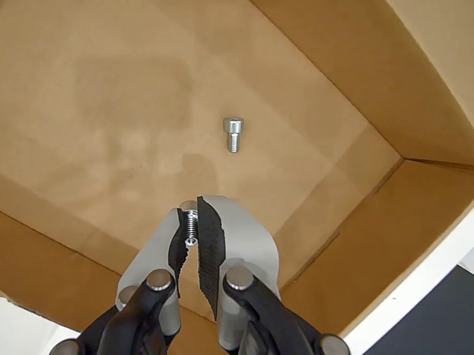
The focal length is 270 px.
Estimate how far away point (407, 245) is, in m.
0.159
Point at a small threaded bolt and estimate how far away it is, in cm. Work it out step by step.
Position in the image: (233, 126)
Edge pixels: (233, 117), (233, 152)
Apparent size = 152 - 117 = 35 px
True size ≈ 2.2 cm
Depth = focal length × true size / apparent size = 270 × 2.2 / 35 = 17.0 cm
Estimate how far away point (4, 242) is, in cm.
16.0
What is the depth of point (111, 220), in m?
0.191
